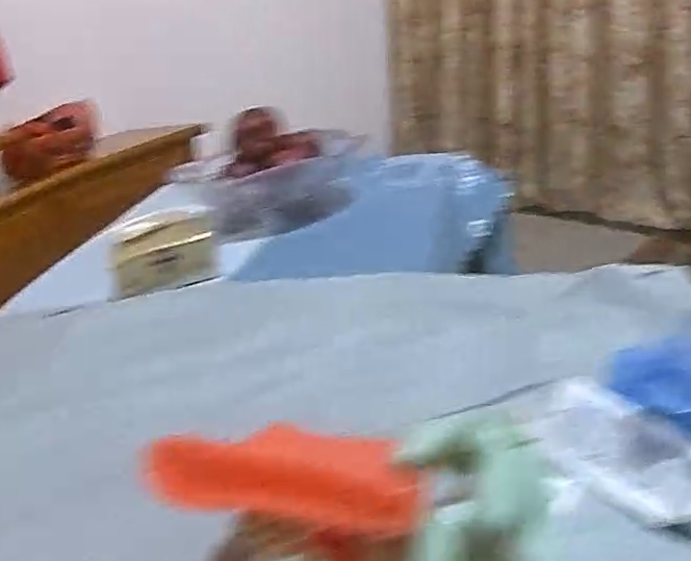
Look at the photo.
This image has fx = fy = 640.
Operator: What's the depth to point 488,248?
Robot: 43.8 in.
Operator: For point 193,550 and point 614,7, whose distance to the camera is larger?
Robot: Point 614,7.
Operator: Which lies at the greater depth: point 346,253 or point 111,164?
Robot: Point 111,164.
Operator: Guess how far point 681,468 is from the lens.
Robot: 10.7 in.
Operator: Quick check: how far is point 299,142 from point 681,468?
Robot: 27.7 in.
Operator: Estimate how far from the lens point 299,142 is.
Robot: 34.4 in.
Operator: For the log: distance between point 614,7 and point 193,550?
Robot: 86.1 in.
